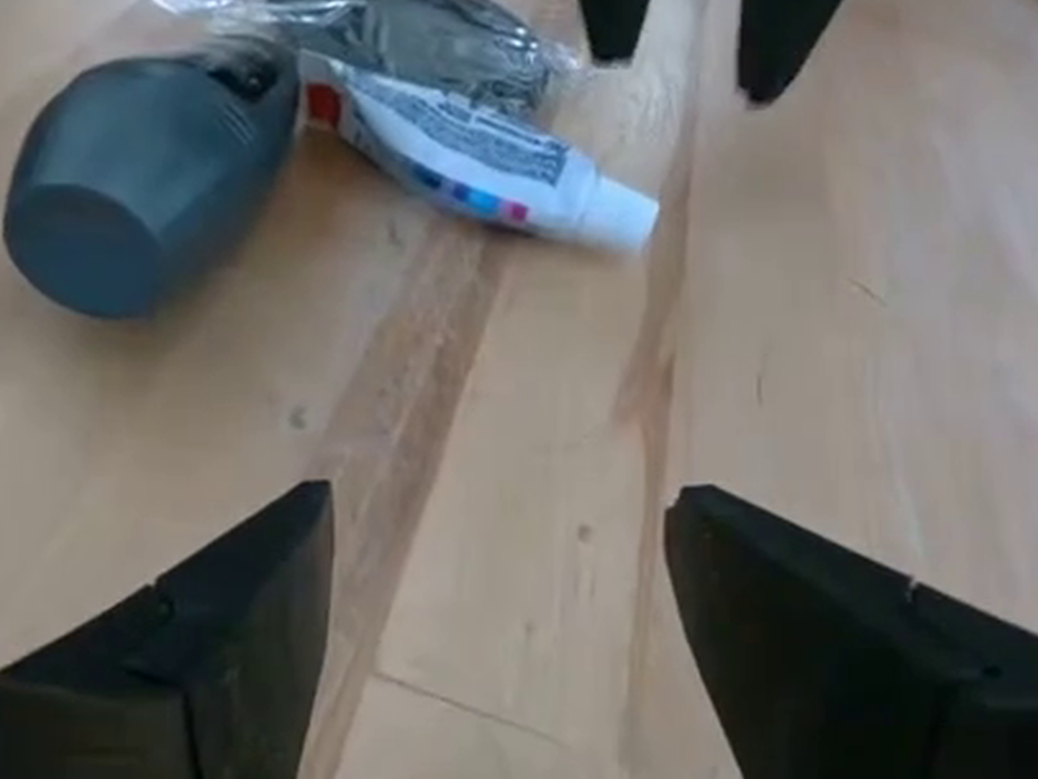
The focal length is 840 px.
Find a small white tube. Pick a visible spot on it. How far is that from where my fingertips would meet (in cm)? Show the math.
Where the fingertips would meet: at (498, 516), depth ≈ 10.9 cm
Small white tube: at (475, 155), depth ≈ 21.2 cm
Forward = object depth - fingertip depth = 21.2 - 10.9 = 10.3 cm
Right of the fingertips ≈ 0.4 cm
Down from the fingertips ≈ -7.4 cm
Total distance = √(forward² + right² + down²) = √(10.3² + 0.4² + (-7.4)²) = 12.7 cm
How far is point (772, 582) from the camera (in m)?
0.080
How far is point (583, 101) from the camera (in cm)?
28.2
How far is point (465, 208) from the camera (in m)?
0.217
